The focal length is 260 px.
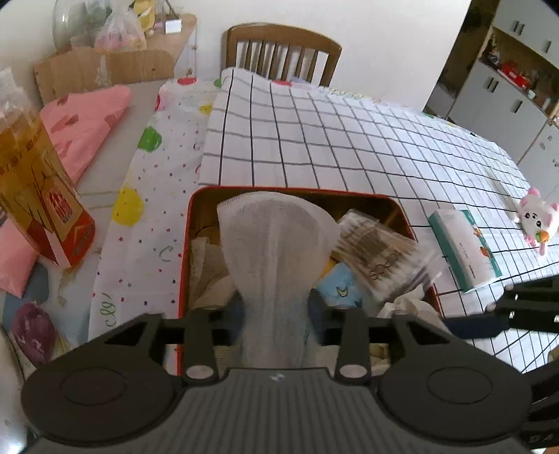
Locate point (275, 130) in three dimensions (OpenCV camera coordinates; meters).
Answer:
(-0.002, -0.147, 0.358)

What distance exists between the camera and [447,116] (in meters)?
2.229

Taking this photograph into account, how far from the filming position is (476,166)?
0.453m

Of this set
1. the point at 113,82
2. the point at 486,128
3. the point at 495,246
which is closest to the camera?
the point at 495,246

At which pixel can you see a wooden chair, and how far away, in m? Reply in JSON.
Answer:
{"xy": [285, 36], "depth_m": 0.808}

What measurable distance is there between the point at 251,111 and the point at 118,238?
0.884ft

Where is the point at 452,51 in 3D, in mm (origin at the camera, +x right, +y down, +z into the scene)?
(2057, -2122, 1969)

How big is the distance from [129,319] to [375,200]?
240 millimetres

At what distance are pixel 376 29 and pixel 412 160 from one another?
97.2cm

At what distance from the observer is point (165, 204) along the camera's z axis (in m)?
0.257

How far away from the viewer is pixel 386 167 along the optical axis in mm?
359

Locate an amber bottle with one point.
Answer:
[38, 195]

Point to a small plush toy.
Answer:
(535, 220)

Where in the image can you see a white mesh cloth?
(275, 251)

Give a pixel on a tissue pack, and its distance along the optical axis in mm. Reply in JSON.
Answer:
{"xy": [461, 248], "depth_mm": 263}

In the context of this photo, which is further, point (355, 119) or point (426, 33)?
point (426, 33)

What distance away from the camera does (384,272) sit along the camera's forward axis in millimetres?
176

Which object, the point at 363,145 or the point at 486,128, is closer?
the point at 363,145

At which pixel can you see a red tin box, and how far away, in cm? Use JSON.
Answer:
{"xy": [185, 245], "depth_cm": 16.2}

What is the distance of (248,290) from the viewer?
136 mm

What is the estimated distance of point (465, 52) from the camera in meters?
1.767

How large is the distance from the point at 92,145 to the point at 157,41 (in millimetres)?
500

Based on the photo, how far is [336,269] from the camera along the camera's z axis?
0.185 m
